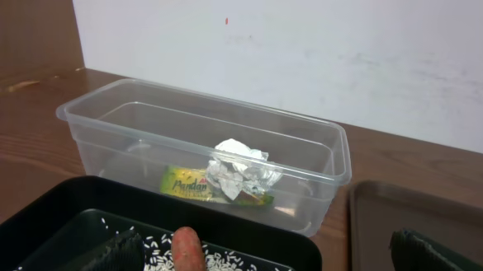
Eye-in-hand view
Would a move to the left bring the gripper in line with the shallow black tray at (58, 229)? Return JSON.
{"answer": true}
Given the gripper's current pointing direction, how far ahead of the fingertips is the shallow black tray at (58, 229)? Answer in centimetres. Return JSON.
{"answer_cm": 13.7}
